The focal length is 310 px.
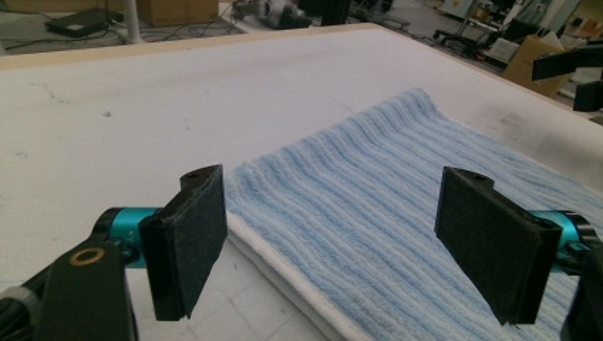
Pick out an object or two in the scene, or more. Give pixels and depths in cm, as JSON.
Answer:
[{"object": "towel", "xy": [370, 206], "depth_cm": 20.7}]

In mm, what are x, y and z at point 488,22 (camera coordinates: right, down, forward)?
(2158, -1720, 3536)

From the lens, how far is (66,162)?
184mm

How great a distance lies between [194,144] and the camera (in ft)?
0.723

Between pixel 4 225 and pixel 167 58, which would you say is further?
pixel 167 58

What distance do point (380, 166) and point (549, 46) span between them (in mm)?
2922

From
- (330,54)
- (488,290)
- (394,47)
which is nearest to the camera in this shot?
(488,290)

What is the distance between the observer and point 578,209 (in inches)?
9.94

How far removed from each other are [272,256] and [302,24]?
2409mm

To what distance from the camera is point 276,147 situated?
239 millimetres

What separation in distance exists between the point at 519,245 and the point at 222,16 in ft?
8.789

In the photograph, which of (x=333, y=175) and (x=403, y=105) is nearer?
(x=333, y=175)

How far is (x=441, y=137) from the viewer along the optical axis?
0.304 meters

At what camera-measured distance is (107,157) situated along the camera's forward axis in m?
0.194

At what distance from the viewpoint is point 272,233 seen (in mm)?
173

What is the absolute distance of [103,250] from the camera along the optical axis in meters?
0.062

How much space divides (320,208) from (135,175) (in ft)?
0.378

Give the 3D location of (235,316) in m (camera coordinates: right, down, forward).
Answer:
(-0.029, 0.064, 0.136)
